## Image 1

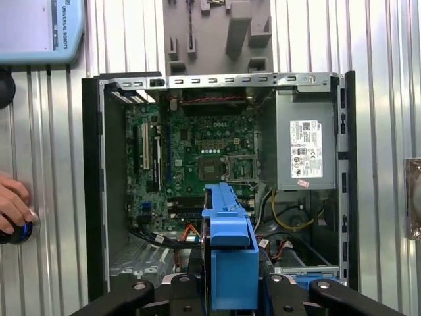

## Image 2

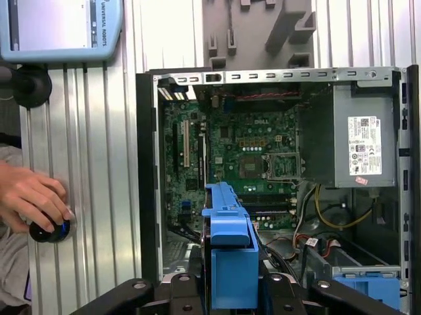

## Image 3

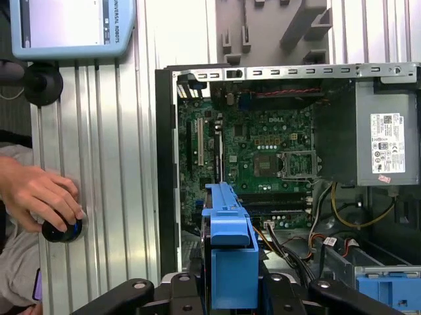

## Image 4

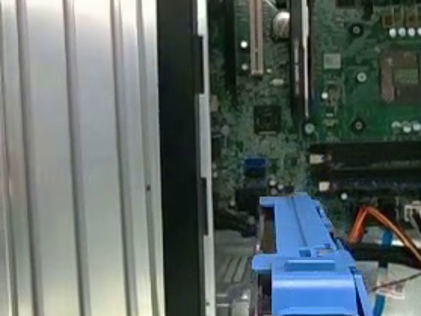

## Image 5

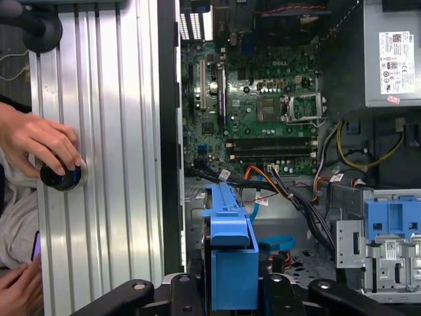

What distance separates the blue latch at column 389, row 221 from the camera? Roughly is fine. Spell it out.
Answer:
thirty-one centimetres
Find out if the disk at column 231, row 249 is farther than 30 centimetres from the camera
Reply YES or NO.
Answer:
NO
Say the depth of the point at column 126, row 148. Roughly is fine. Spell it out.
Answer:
fifty centimetres
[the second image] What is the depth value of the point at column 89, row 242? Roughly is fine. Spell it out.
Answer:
fifty-two centimetres
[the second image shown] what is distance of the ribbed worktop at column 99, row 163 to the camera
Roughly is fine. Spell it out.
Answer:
fifty-one centimetres
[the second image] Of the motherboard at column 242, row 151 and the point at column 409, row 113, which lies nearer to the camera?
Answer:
the point at column 409, row 113
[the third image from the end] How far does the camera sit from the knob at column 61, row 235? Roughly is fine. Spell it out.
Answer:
forty-six centimetres
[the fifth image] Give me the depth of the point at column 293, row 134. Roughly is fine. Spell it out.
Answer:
forty-seven centimetres
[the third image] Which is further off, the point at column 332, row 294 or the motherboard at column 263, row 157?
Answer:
the motherboard at column 263, row 157
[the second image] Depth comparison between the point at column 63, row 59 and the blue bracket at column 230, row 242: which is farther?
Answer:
the point at column 63, row 59
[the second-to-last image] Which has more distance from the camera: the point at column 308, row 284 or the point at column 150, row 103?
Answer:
the point at column 150, row 103
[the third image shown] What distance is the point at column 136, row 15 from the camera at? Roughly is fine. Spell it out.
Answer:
fifty centimetres
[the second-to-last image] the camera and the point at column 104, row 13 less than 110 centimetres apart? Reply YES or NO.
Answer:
YES
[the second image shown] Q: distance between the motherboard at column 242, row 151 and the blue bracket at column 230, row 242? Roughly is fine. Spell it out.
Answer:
thirty-seven centimetres
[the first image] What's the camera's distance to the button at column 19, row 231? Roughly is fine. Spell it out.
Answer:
forty-eight centimetres
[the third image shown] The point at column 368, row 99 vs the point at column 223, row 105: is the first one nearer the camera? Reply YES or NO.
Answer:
YES
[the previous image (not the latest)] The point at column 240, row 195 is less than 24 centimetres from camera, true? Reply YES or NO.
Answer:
NO
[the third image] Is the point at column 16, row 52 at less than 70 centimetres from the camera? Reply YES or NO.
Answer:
YES
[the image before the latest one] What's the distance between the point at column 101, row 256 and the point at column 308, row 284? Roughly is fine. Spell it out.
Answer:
forty-one centimetres
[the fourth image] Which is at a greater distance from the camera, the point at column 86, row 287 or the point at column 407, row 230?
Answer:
the point at column 86, row 287
